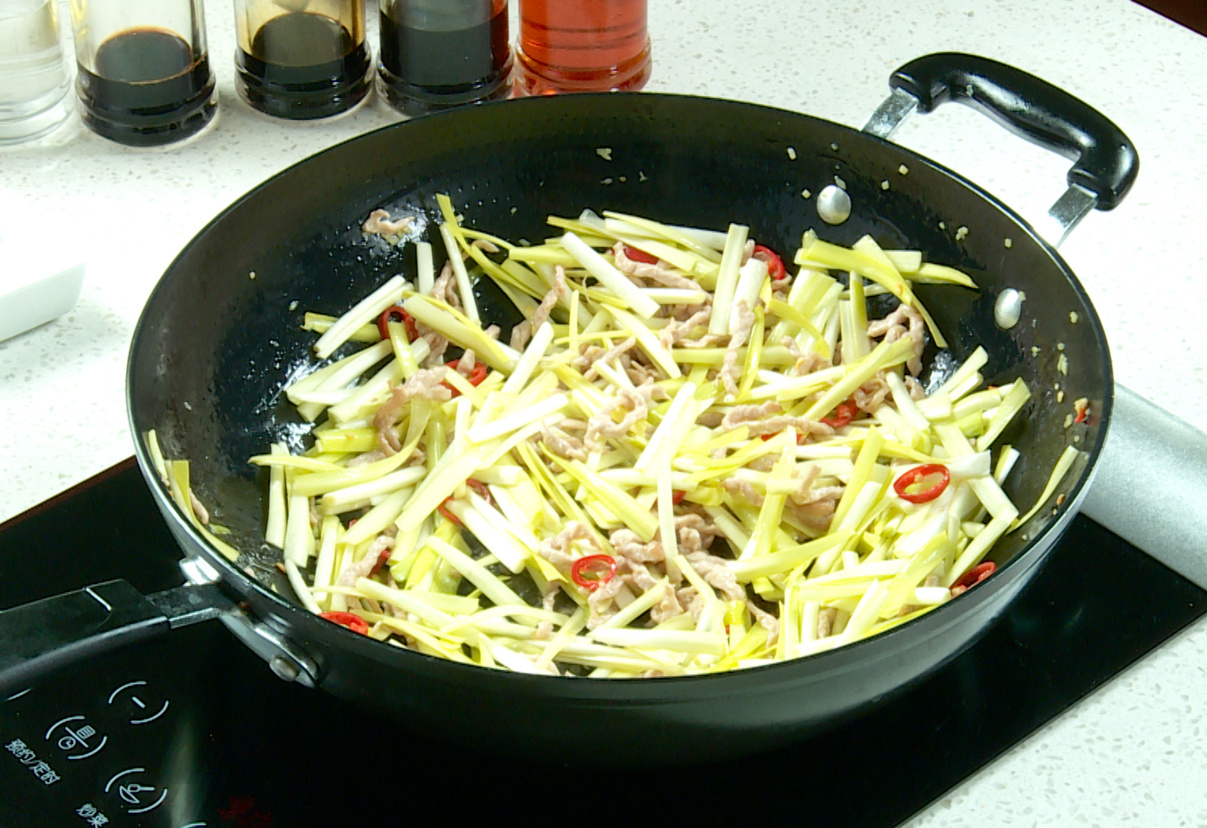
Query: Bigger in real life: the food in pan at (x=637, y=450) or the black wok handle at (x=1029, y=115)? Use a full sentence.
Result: The bigger of the two, the food in pan at (x=637, y=450) or the black wok handle at (x=1029, y=115), is the food in pan.
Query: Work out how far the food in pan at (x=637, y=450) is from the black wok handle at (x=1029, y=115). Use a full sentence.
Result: As the crow flies, the food in pan at (x=637, y=450) to the black wok handle at (x=1029, y=115) is 0.187 metres.
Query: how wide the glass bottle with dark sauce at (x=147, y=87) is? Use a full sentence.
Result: The width of the glass bottle with dark sauce at (x=147, y=87) is 0.057 metres.
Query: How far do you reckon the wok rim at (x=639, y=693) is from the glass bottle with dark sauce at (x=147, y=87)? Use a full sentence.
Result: The wok rim at (x=639, y=693) and the glass bottle with dark sauce at (x=147, y=87) sit about 0.403 metres from each other.
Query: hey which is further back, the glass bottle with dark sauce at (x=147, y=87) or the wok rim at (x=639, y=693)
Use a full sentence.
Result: In this photo, of the glass bottle with dark sauce at (x=147, y=87) and the wok rim at (x=639, y=693), the more distant one is the glass bottle with dark sauce.
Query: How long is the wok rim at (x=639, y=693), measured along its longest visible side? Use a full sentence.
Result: Taking its longest dimension, the wok rim at (x=639, y=693) measures about 0.274 metres.
